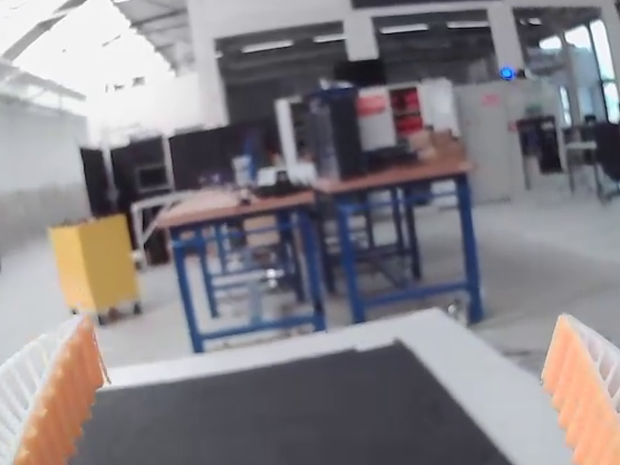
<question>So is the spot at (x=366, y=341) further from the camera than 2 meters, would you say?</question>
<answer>No.</answer>
